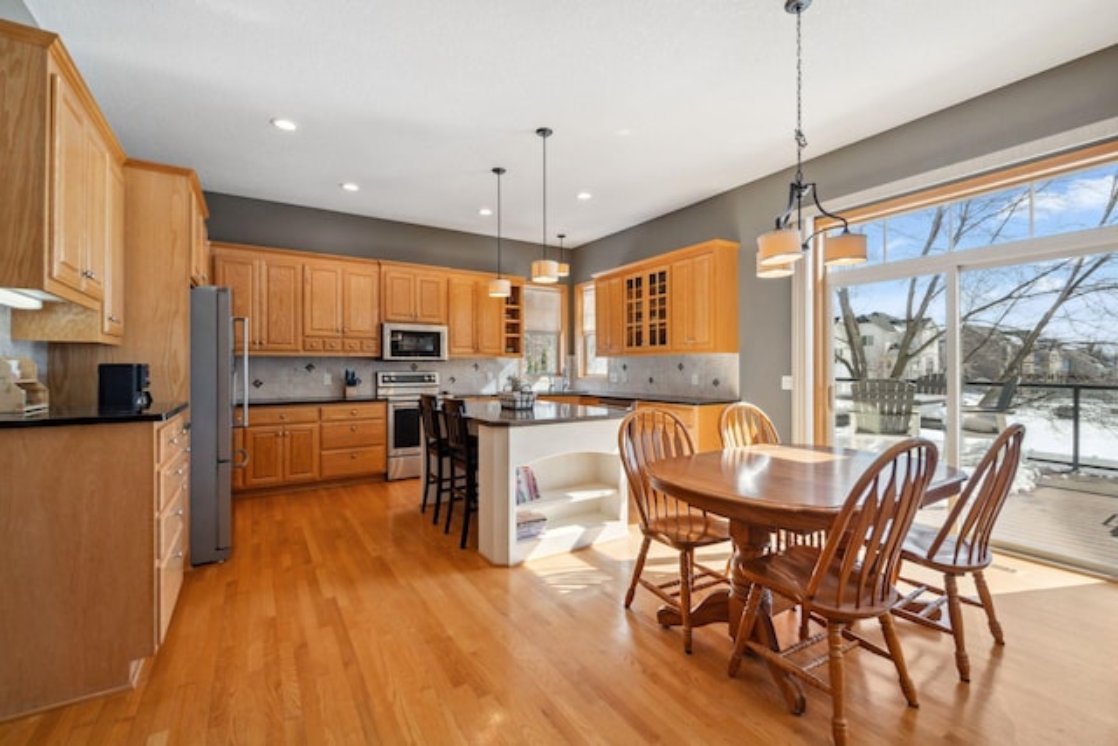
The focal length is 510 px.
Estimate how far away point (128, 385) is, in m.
2.482
